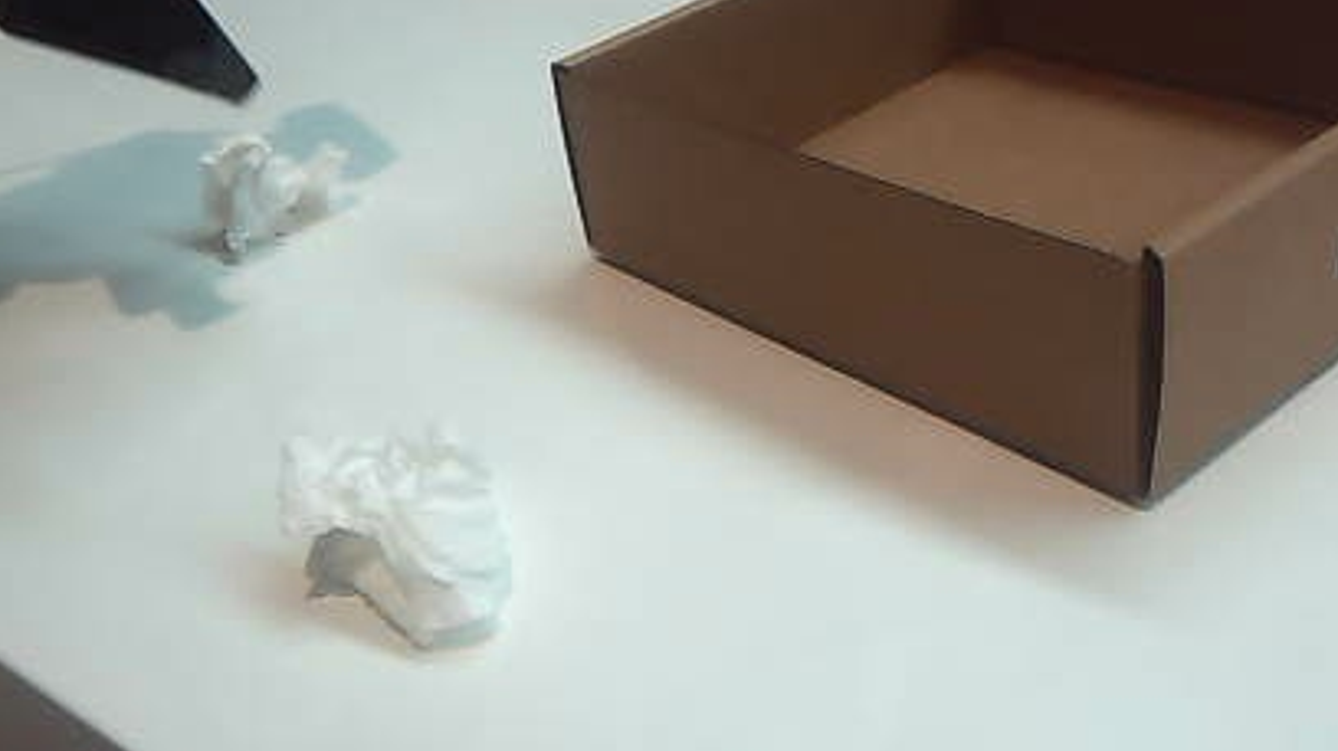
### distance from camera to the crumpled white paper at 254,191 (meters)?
0.515 meters, roughly.

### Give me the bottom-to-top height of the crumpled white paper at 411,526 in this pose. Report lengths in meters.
It's 0.023 meters tall.

